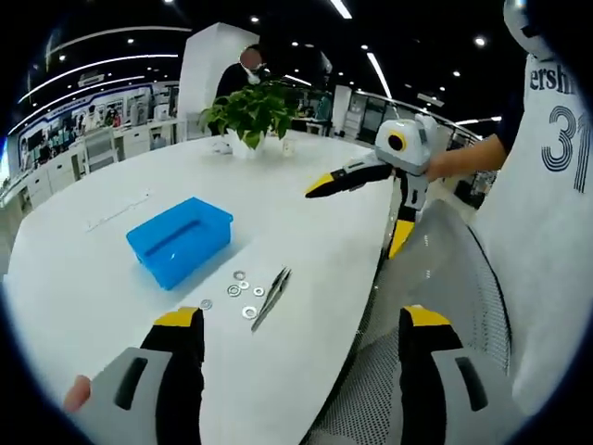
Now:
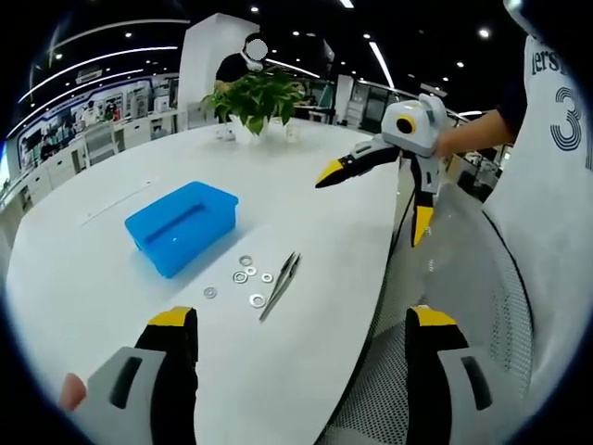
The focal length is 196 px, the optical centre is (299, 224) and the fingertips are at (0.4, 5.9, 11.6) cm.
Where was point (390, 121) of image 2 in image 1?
[383, 138]
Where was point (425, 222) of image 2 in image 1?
[404, 236]
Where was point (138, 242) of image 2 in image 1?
[139, 255]
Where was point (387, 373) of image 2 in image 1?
[370, 382]
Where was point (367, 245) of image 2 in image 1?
[355, 261]
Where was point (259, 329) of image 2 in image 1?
[251, 339]
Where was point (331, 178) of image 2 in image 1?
[321, 189]
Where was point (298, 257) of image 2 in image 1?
[289, 272]
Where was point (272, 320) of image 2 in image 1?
[263, 331]
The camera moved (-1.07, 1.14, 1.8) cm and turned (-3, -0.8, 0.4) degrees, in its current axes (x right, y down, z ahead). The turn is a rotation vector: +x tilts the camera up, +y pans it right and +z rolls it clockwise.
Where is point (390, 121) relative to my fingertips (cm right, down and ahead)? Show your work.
Same point in image 1: (383, 138)
Lens distortion: too large to triangulate
Depth by eye ≈ 21.0 cm
Right of the camera ≈ 11.8 cm
Down from the camera ≈ -13.3 cm
From the fingertips = (right, down, depth) − fingertips = (11.8, -13.3, 21.0) − (0.4, 5.9, 11.6) = (11.4, -19.2, 9.4) cm
Between the fingers? no
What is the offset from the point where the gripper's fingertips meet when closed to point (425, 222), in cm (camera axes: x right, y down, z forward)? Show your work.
Same point in image 1: (404, 236)
Lens distortion: too large to triangulate
Depth by eye ≈ 20.2 cm
Right of the camera ≈ 15.2 cm
Down from the camera ≈ -0.2 cm
From the fingertips = (right, down, depth) − fingertips = (15.2, -0.2, 20.2) − (0.4, 5.9, 11.6) = (14.8, -6.1, 8.6) cm
Between the fingers? no
